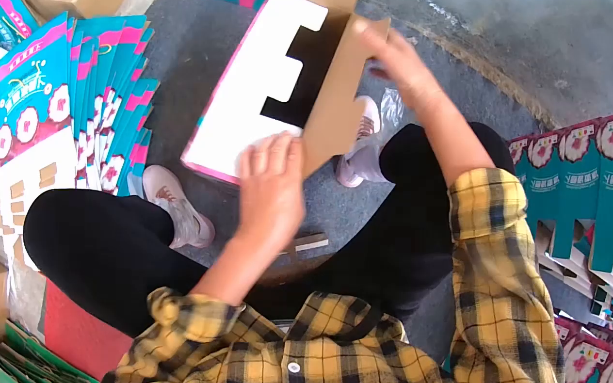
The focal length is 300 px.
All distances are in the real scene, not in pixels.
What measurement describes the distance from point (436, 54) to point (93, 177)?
3.417ft

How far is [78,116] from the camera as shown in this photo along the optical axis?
52.1cm

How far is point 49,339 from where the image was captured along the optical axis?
1.982ft

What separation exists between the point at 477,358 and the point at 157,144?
0.805m

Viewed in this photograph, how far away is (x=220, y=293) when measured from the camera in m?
0.303

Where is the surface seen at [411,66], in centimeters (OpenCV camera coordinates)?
(11.7, -13.7, 29.2)

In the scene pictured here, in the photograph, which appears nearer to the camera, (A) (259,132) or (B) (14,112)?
(A) (259,132)

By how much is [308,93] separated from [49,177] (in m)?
0.609

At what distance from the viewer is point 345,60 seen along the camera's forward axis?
1.209 feet

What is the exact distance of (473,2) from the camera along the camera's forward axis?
60.0cm

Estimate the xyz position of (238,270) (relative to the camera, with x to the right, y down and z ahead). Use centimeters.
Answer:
(-7.4, 8.7, 31.3)

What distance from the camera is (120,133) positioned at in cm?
63.3

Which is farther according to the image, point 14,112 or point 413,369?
point 14,112

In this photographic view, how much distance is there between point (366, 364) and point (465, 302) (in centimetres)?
11.5

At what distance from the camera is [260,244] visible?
1.051 ft

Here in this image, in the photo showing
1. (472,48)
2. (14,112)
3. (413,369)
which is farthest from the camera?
(472,48)

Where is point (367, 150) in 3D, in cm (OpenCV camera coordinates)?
(12.6, -8.3, 60.0)

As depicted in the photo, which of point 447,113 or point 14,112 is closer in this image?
point 447,113

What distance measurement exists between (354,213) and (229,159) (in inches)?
18.18

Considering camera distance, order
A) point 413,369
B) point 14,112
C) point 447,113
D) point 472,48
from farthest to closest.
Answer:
point 472,48, point 14,112, point 447,113, point 413,369

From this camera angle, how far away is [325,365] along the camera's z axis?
0.840ft

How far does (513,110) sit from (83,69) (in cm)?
132.9

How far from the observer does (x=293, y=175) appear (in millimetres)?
345
